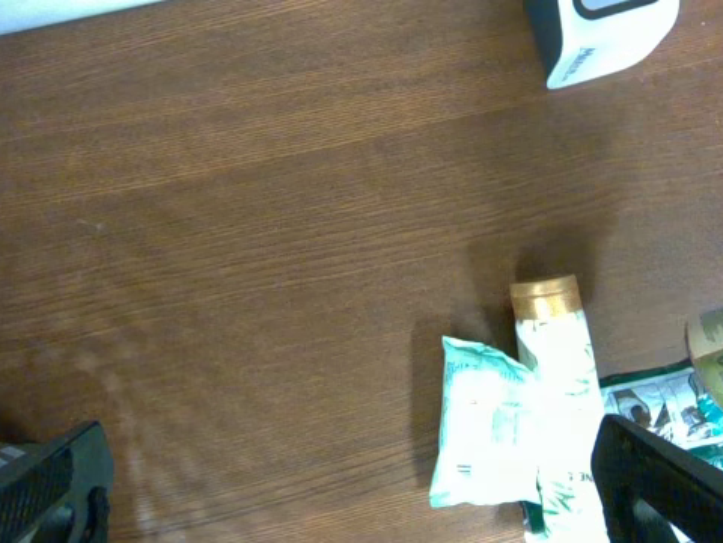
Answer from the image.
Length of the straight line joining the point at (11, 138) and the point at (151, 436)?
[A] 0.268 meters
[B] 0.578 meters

A

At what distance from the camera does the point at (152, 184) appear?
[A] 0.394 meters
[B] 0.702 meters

A

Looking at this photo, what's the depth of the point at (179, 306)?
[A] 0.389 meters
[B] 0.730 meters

A

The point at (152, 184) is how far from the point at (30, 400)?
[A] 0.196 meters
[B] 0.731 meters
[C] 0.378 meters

A

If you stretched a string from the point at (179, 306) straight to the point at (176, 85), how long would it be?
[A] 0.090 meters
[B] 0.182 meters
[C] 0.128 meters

B

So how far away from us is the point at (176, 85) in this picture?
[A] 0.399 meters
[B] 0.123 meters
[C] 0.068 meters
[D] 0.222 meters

A

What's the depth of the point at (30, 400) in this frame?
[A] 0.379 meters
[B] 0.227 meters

A

